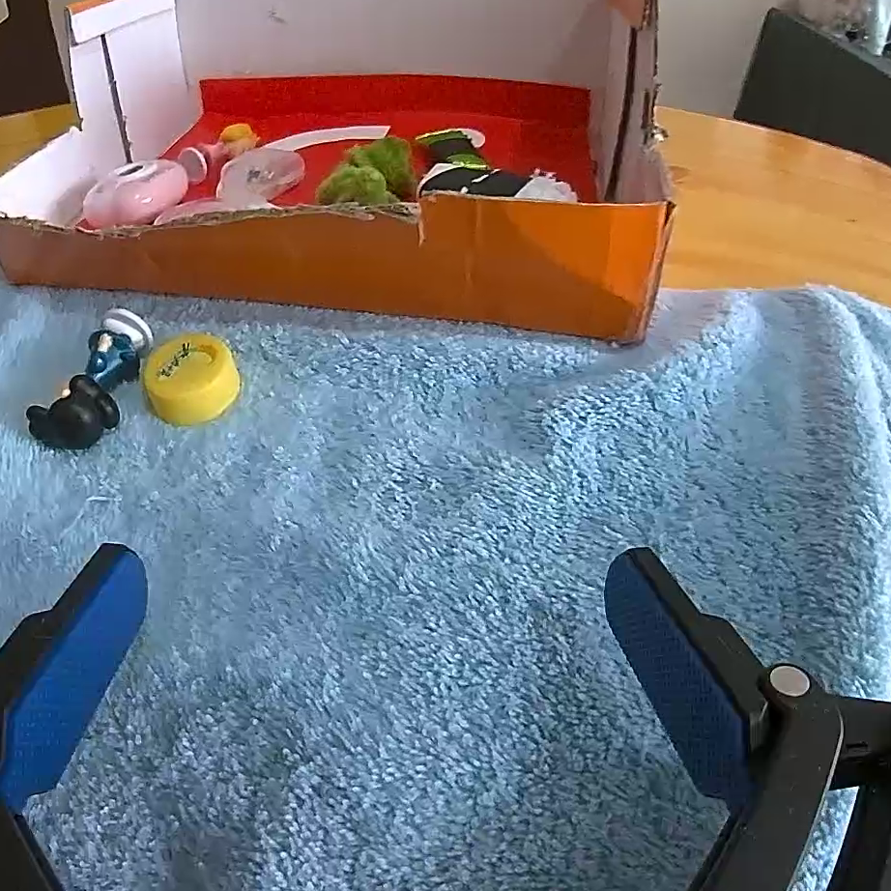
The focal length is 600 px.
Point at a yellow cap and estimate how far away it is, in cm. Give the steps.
Pixel: (191, 383)
Opposite edges: (146, 394), (234, 364)
Size in the image = √((234 − 146)² + (394 − 364)²) = 93 px
True size ≈ 2.8 cm
Depth = focal length × true size ÷ size in the image = 600 × 2.8 ÷ 93 = 18.1 cm
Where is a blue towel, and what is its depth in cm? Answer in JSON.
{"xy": [374, 770], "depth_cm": 10.2}
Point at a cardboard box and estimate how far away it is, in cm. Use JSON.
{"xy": [519, 43], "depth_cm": 28.7}
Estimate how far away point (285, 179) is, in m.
0.262
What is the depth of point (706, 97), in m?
1.039
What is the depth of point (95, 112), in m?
0.268
